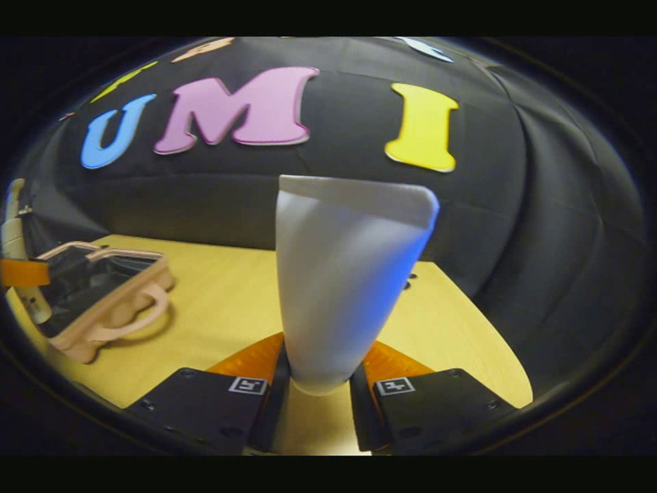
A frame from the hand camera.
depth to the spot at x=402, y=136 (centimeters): 34
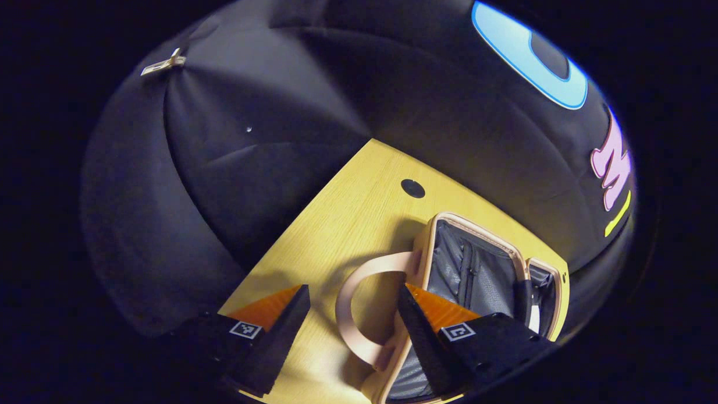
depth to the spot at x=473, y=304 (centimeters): 17
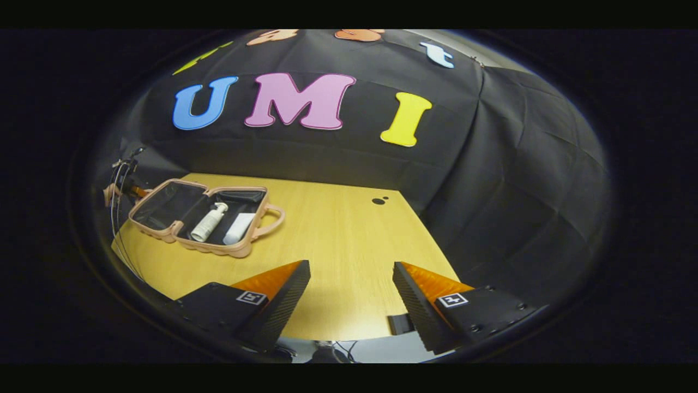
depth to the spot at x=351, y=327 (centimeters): 22
